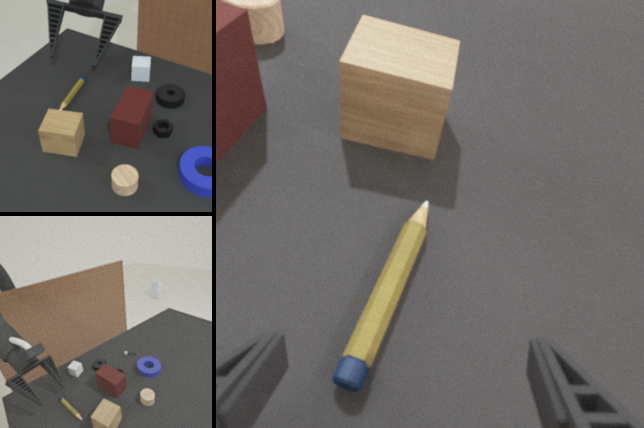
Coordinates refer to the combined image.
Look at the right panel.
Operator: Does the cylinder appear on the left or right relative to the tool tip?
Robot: left
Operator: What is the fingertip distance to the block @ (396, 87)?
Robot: 12.3 centimeters
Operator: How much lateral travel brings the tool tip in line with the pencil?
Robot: 1.4 centimeters to the left
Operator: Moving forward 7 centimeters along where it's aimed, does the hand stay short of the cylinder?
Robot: yes
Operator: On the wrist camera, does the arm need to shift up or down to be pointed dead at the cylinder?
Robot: up
